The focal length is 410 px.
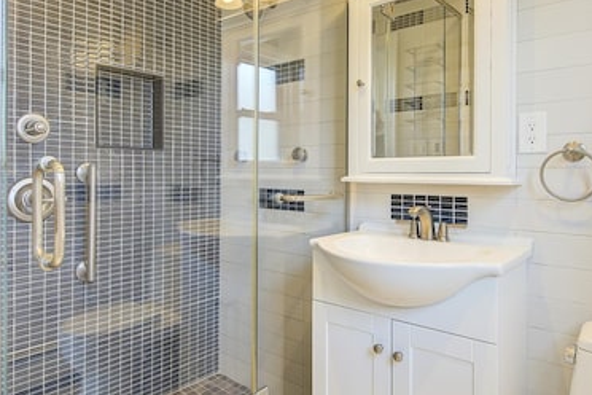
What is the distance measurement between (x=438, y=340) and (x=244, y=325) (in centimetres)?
93

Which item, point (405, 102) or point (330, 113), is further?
point (330, 113)

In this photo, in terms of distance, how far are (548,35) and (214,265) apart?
164cm

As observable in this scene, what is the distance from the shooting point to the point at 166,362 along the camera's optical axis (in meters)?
2.02

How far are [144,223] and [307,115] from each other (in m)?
0.92

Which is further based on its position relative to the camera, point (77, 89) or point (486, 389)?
point (77, 89)

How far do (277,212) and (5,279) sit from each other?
95 cm

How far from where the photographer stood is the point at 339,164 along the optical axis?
1.78 meters

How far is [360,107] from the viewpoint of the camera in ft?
5.24

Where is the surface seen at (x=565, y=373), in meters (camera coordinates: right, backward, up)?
(0.83, -1.23, -0.54)

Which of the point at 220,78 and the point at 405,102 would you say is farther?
the point at 220,78

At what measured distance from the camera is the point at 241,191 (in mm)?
1826

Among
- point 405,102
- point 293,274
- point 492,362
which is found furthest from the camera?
point 293,274

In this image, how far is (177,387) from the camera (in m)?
2.00

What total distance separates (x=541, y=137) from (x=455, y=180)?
29cm

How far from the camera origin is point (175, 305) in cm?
205

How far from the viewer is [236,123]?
1892 millimetres

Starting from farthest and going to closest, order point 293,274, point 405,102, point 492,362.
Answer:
point 293,274, point 405,102, point 492,362

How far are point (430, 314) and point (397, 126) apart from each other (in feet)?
2.32

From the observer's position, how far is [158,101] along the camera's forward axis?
196 centimetres

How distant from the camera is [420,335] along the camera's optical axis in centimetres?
121

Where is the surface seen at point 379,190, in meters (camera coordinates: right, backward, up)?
(0.35, -1.67, 0.03)

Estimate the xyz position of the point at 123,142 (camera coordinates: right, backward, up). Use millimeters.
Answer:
(-773, -1880, 255)
